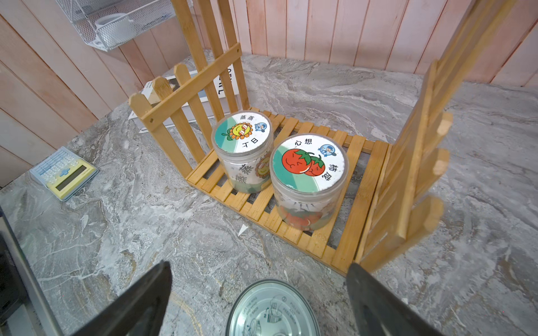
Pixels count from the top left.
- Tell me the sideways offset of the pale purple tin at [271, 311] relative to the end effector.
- Right by 1.0cm
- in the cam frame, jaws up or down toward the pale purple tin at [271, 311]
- Down
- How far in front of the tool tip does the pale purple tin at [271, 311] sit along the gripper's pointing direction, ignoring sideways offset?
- 2.7cm
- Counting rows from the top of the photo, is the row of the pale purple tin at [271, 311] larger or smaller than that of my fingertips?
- Larger
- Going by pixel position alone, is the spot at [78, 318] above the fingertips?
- No
